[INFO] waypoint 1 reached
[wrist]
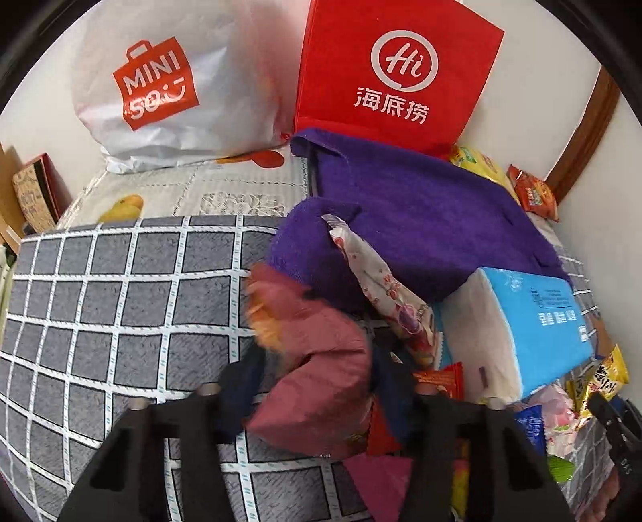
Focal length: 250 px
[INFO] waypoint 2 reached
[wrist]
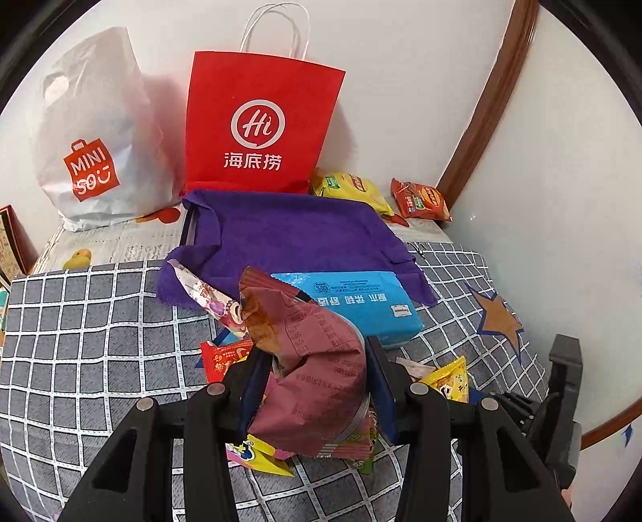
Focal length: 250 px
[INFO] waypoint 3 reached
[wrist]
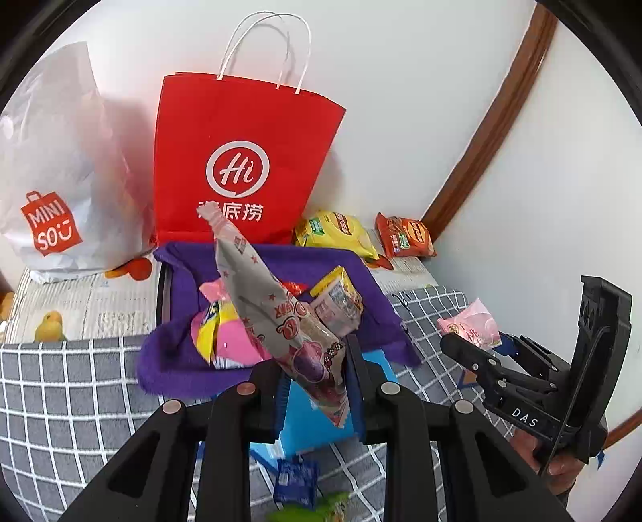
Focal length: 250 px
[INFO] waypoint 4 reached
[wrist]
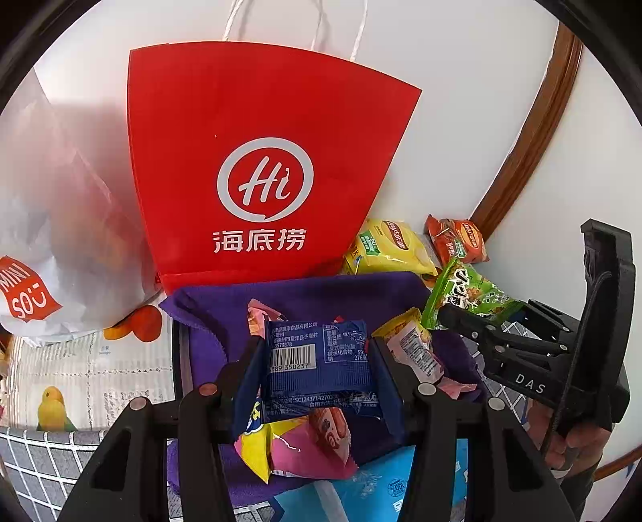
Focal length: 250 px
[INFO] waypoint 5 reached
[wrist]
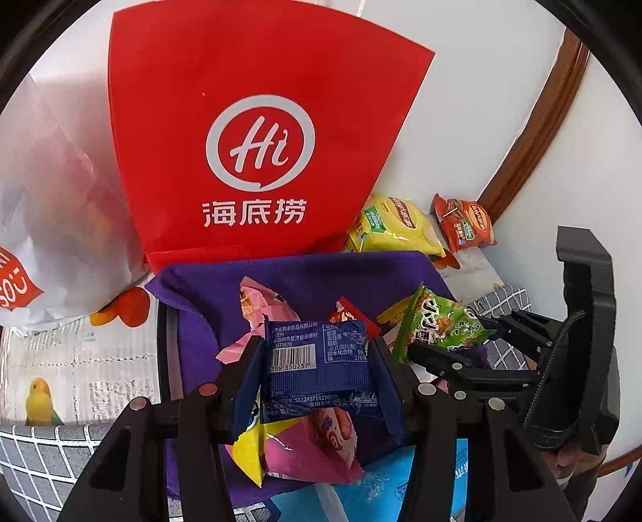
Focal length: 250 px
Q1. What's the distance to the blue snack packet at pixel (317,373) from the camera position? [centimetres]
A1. 10.1 centimeters

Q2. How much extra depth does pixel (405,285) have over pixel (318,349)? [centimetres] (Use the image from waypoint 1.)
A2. 4.9 centimeters

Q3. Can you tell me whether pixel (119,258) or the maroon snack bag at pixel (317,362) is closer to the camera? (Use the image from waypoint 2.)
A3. the maroon snack bag at pixel (317,362)

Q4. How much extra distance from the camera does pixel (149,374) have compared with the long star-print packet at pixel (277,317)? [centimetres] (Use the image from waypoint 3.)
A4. 10.8 centimeters

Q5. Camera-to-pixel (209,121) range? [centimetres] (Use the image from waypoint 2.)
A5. 28.8 centimeters

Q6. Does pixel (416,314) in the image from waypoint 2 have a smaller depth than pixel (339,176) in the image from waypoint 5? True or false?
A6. false

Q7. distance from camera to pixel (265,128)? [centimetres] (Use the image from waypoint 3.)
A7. 25.6 centimeters

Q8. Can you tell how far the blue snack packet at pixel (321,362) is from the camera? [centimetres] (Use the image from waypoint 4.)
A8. 10.6 centimeters

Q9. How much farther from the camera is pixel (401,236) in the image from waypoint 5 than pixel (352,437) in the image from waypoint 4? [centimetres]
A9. 13.5 centimeters

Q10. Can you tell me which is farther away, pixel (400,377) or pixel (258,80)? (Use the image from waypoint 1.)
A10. pixel (258,80)

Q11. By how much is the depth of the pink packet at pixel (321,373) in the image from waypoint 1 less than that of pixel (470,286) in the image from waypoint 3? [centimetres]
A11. 50.7 centimeters

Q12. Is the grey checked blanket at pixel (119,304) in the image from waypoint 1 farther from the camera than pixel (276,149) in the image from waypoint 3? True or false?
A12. false

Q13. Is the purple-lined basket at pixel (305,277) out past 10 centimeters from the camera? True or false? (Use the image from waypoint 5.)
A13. true

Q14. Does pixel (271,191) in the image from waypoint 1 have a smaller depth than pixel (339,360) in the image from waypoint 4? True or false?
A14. false

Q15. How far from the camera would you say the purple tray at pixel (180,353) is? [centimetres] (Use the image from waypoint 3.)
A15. 24.5 centimeters

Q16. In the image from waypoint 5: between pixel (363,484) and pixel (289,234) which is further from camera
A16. pixel (289,234)

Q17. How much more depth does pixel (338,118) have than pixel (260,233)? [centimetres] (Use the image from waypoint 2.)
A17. 6.6 centimeters

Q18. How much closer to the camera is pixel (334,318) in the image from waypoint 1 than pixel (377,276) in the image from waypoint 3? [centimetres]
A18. 38.8 centimeters

